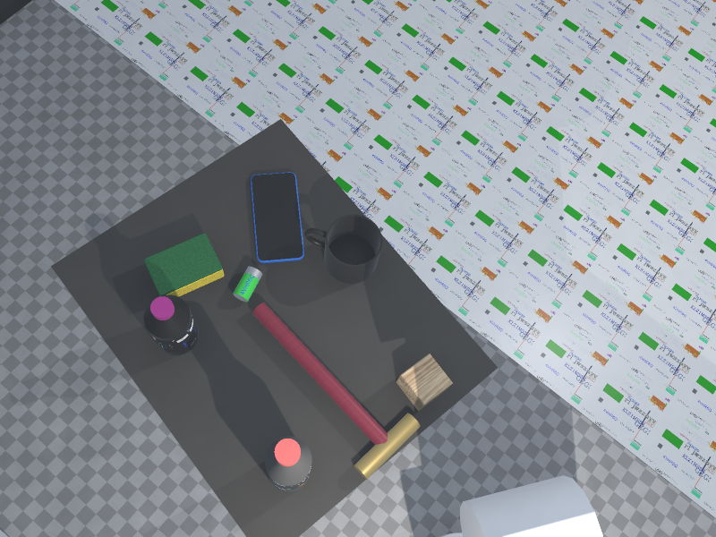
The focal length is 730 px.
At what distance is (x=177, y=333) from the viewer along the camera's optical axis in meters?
1.01

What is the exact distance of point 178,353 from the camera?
1089mm

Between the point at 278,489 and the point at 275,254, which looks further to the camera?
the point at 275,254

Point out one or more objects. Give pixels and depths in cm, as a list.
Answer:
- bottle (171,324): 99.8 cm
- phone (277,217): 118.4 cm
- battery (247,284): 112.2 cm
- block (423,382): 106.0 cm

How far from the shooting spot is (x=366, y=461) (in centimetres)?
104.3

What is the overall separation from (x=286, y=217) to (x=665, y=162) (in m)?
1.47

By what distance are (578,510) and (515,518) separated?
0.06 meters

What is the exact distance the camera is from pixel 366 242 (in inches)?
46.70

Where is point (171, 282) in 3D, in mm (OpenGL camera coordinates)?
(-282, -21, -1100)

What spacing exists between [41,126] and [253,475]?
26.66 inches

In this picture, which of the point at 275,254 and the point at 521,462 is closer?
the point at 521,462

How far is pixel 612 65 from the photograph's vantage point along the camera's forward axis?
2.30 metres

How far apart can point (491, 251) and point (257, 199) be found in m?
1.01

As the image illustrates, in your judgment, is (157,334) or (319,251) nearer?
(157,334)

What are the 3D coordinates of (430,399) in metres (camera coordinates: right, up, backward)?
(0.104, -0.189, -1.052)

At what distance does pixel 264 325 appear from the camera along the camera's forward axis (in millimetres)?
1111

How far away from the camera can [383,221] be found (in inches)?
80.61

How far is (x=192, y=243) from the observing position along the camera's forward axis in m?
1.12
